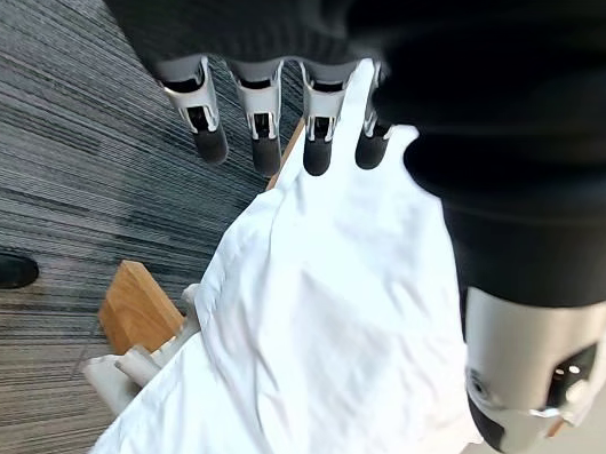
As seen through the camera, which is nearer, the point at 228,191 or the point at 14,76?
the point at 14,76

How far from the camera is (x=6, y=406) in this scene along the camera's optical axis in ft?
2.211

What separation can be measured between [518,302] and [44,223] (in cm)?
69.3

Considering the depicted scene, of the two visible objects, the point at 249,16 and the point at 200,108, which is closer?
the point at 249,16

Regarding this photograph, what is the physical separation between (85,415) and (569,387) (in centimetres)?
95.6

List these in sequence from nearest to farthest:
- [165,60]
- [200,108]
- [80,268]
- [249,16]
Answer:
1. [249,16]
2. [165,60]
3. [200,108]
4. [80,268]

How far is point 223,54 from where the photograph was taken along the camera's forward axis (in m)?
0.078

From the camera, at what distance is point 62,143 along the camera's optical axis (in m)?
0.558

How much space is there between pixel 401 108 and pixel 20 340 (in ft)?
2.652

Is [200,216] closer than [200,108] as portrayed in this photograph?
No

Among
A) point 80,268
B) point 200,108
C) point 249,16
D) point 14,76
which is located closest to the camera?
point 249,16

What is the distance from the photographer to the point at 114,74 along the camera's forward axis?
55.9 cm

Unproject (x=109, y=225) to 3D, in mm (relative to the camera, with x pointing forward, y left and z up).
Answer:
(640, 337, 1)

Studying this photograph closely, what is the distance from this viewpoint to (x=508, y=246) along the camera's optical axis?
0.194 ft

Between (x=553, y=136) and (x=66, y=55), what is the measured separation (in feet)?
2.084

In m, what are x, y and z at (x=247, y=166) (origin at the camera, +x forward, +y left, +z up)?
(0.767, 0.116, 0.127)

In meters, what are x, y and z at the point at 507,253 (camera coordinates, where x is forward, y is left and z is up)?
(0.060, -0.035, -0.005)

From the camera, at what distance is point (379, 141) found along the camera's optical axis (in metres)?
0.162

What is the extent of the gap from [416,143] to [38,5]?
617mm

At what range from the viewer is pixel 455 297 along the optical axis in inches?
10.52

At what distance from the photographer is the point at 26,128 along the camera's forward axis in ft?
1.734

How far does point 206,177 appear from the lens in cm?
71.5

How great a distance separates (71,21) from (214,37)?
22.84 inches
